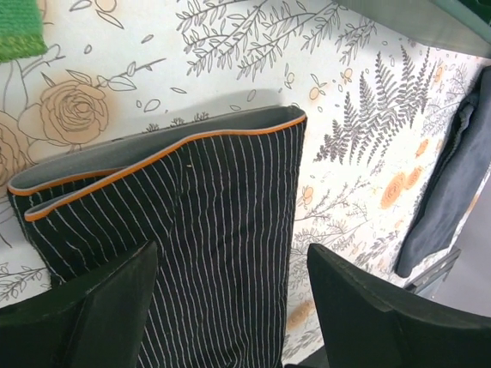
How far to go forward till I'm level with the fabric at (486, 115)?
23.0 centimetres
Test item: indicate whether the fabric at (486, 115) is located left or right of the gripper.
right
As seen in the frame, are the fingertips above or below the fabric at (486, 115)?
below
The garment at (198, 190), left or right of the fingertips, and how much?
left: 1.7 centimetres
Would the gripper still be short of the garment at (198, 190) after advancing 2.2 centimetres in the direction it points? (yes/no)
yes
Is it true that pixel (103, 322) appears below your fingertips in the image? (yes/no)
yes
